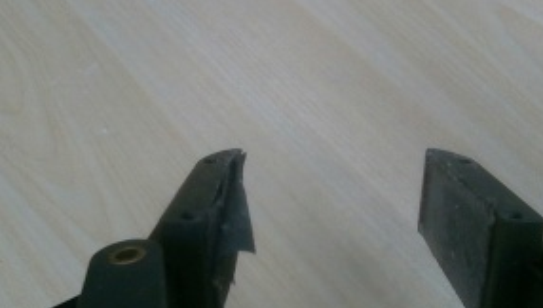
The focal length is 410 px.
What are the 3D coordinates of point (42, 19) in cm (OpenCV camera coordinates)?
(-11.1, -6.5, 20.6)

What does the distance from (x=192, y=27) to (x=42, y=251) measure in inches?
4.55

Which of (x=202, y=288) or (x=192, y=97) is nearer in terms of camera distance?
(x=202, y=288)

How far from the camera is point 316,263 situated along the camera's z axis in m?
0.16

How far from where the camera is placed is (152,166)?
6.90 inches

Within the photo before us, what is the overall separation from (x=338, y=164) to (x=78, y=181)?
109mm

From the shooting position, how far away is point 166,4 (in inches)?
7.95

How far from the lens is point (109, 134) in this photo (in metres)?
0.18

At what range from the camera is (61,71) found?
0.640ft

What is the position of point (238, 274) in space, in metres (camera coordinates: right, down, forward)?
(-0.012, 0.046, 0.157)

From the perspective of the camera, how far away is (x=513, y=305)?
0.07 m

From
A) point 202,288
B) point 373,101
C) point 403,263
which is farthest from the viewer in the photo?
point 373,101

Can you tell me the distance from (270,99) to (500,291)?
12.6 centimetres

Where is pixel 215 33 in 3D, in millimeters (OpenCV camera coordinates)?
(-26, -56, 194)

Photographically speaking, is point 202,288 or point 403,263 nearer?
point 202,288

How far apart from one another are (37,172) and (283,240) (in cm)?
10.9

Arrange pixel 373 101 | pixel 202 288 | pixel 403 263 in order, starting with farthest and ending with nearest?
pixel 373 101 > pixel 403 263 > pixel 202 288

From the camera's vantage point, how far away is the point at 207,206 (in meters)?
0.08

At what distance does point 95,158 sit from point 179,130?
0.122ft

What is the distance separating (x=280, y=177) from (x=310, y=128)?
0.03m

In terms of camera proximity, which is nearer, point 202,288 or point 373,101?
point 202,288

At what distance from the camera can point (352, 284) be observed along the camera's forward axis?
15.2cm

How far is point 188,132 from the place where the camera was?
0.18m
